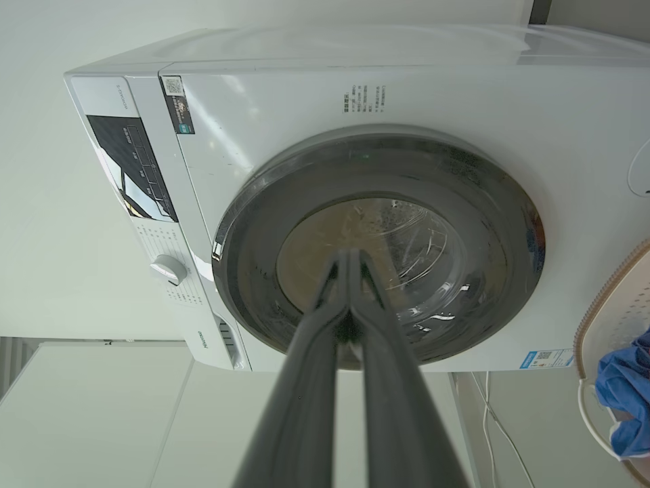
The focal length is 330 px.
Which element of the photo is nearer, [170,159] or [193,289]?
[170,159]

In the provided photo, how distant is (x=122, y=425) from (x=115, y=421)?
0.042m

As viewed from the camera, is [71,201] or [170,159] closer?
[170,159]

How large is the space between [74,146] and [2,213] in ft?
1.494

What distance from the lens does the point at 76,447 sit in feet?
3.946

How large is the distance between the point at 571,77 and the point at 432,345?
0.459 metres

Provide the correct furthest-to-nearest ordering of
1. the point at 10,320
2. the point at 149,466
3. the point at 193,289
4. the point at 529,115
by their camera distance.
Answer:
the point at 10,320, the point at 149,466, the point at 193,289, the point at 529,115

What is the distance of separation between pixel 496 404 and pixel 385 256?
0.946m

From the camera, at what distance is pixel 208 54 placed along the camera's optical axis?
445 mm

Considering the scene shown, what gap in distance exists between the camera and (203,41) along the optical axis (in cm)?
57.7

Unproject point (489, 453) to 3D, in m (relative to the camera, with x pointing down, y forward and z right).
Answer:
(0.775, 1.194, 0.605)

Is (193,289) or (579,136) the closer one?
(579,136)

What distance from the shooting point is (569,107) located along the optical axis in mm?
364

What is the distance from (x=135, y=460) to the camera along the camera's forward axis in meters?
1.157

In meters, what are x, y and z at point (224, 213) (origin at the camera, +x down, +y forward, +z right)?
(-0.043, 0.486, -0.144)

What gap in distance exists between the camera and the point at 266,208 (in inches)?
16.65

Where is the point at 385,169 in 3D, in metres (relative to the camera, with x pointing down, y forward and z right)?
(-0.084, 0.377, 0.068)

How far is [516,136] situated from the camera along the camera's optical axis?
0.388 meters

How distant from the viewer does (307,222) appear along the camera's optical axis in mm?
486

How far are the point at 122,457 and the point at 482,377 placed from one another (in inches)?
52.71

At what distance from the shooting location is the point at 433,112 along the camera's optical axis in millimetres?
375

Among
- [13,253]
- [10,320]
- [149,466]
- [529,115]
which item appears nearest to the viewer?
[529,115]

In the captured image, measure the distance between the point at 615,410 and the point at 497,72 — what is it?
48.4 cm
